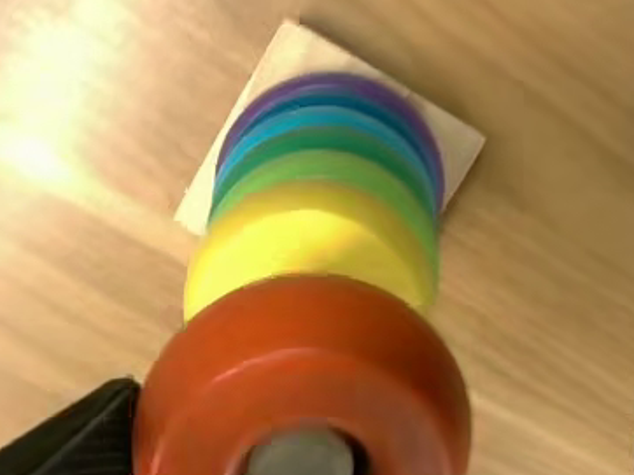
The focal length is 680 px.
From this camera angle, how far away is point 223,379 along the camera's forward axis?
0.283ft

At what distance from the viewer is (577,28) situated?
0.245 m

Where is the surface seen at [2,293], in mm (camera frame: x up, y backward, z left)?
(-21, -285, 122)

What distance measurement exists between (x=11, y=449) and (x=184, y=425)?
1.9 centimetres

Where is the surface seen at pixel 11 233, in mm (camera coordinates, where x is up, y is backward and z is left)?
(2, -278, 117)

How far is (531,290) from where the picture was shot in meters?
0.276

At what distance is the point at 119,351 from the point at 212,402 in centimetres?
21.6

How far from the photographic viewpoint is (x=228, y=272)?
0.447 ft

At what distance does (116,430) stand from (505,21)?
0.210 m

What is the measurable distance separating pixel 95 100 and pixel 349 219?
163mm

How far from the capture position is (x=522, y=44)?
0.248 meters

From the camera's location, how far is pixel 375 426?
0.089 m

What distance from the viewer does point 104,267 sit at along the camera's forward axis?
28.0cm

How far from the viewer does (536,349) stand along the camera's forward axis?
0.284 metres

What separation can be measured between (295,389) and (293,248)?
50 millimetres

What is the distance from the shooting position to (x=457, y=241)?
0.890 ft

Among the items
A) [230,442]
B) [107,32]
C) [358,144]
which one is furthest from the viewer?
[107,32]

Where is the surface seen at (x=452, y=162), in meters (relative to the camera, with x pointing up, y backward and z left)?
(0.027, -0.243, -0.049)

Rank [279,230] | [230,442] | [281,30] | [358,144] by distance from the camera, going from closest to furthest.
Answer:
1. [230,442]
2. [279,230]
3. [358,144]
4. [281,30]

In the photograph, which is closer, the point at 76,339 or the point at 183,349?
the point at 183,349

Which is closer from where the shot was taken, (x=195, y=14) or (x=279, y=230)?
(x=279, y=230)

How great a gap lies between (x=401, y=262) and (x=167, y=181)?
15.2cm

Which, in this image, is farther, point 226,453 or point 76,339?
point 76,339
